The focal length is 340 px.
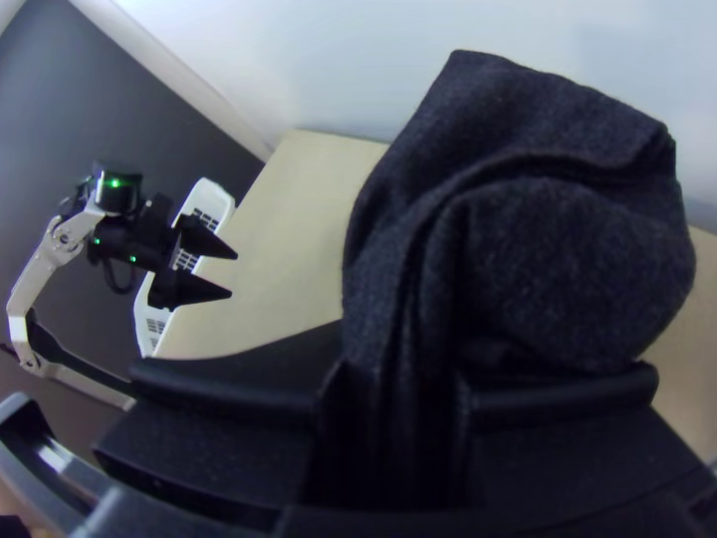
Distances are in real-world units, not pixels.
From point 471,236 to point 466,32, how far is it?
322 millimetres

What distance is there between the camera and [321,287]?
51.9cm

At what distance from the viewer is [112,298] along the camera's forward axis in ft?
4.89

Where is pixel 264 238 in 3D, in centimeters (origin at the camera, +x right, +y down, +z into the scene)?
(-19.1, -5.8, 67.2)

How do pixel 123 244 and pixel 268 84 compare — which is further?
pixel 268 84

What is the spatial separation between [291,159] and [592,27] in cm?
66.1

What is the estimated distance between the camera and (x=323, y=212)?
1.919ft

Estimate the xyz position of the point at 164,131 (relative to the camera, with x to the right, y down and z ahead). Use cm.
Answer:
(-97.8, -63.6, 139.2)

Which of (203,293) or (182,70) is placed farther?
(182,70)

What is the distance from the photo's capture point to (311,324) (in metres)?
0.50

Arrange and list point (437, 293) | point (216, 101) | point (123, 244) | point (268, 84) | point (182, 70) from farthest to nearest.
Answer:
point (216, 101) → point (182, 70) → point (268, 84) → point (123, 244) → point (437, 293)

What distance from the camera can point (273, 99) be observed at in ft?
2.44

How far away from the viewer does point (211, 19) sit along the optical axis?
49.5cm

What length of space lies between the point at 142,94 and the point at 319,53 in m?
1.34

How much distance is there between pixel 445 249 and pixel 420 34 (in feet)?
1.17

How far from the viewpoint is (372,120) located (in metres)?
0.57

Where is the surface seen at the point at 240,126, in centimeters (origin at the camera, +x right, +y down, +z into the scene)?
(-48.4, -55.1, 122.2)

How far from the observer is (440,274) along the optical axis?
60 mm

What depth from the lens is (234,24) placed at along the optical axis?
1.575 feet

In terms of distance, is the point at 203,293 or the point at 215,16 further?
the point at 215,16

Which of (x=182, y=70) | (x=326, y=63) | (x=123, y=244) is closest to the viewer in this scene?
(x=123, y=244)

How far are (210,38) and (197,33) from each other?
0.05 meters

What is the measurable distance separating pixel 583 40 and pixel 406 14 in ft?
0.62
